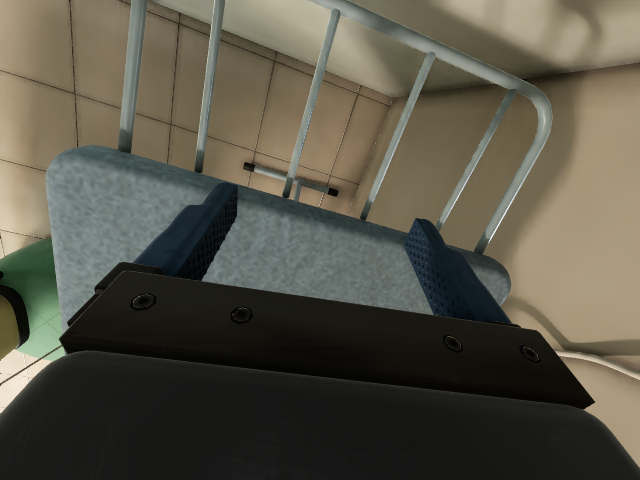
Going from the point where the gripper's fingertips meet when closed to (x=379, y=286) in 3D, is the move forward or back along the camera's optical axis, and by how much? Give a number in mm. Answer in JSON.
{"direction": "forward", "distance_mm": 74}

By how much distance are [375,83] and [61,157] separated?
33.52 inches

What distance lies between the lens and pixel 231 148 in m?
0.99

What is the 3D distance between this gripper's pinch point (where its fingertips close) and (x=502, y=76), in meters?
0.16

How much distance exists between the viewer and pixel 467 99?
52.2 cm

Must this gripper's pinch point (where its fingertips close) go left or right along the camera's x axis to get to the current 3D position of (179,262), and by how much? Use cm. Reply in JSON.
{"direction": "left", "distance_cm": 4.9}

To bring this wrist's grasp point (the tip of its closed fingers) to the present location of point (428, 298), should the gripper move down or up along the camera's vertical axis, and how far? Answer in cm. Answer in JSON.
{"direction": "down", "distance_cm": 4.1}

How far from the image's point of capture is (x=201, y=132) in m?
0.18

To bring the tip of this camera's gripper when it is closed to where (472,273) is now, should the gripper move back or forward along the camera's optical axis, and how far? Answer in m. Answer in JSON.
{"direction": "back", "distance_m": 0.038}

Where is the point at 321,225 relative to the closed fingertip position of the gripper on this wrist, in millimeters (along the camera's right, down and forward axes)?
(-2, 2, 47)

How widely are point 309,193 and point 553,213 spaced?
857 mm

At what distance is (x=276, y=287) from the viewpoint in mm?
220

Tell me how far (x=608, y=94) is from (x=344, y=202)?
0.86 meters

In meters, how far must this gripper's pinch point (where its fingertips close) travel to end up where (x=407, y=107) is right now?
0.10

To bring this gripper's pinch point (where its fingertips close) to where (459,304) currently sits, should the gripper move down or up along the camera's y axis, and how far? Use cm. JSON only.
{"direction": "down", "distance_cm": 3.8}

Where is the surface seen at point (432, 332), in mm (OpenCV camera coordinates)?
(28, 23, 65)

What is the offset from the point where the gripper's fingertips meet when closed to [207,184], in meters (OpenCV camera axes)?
(-0.082, -0.025, 0.032)

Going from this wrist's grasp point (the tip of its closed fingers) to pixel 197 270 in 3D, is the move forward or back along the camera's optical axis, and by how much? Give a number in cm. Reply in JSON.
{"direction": "back", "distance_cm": 5.4}

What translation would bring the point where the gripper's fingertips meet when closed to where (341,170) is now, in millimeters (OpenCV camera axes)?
(82, -265, 902)

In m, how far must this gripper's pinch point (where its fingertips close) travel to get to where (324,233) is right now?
0.05
